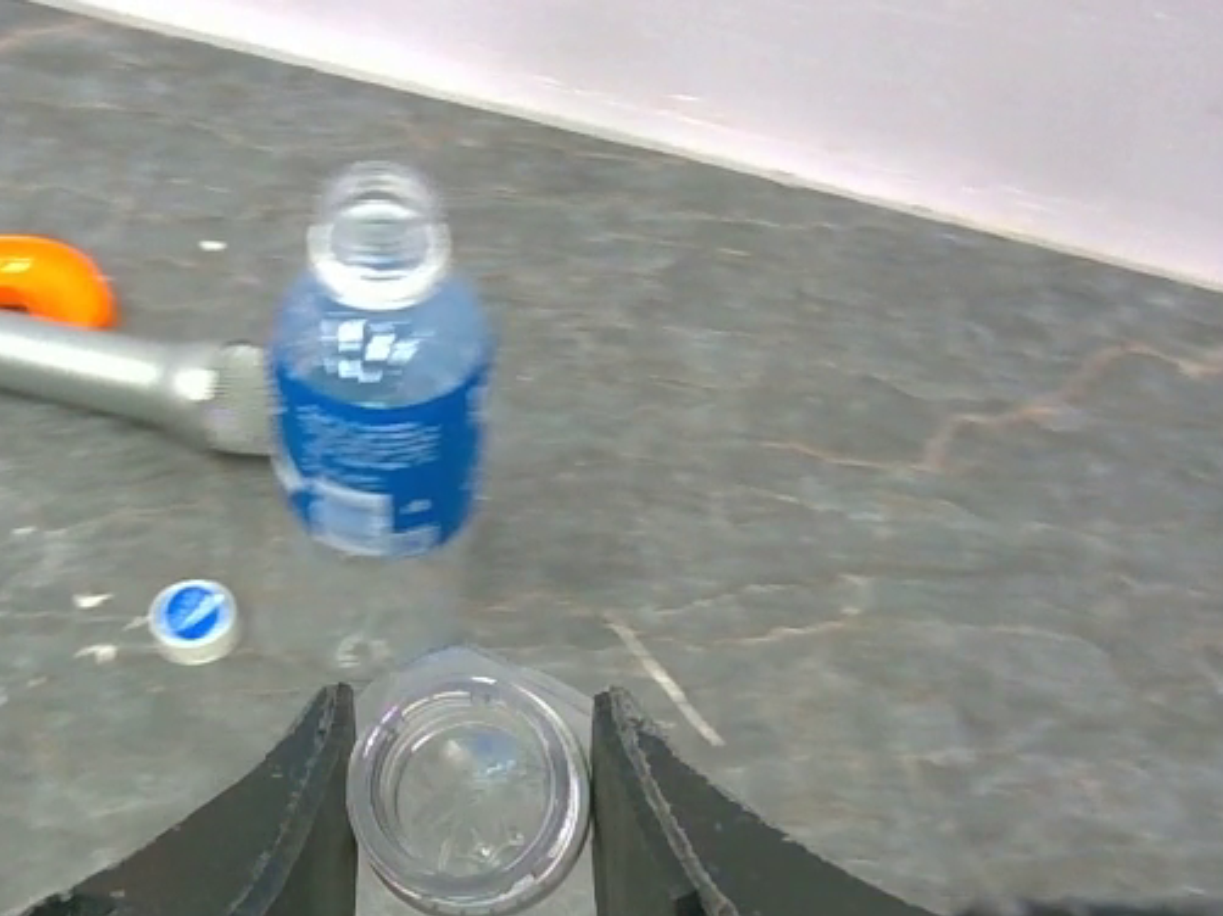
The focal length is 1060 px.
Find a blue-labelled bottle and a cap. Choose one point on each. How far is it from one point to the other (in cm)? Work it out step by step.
Blue-labelled bottle: pixel (386, 342), depth: about 26.3 cm
Cap: pixel (191, 620), depth: about 40.3 cm
Gap across the image: about 11.5 cm
Depth gap = 40.3 - 26.3 = 14.0 cm
Total distance = sqrt(gap across the image^2 + depth gap^2) = sqrt(11.5^2 + 14.0^2) = 18.1 cm
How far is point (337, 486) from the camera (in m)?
0.295
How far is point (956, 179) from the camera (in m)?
0.569
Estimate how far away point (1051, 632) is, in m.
0.441
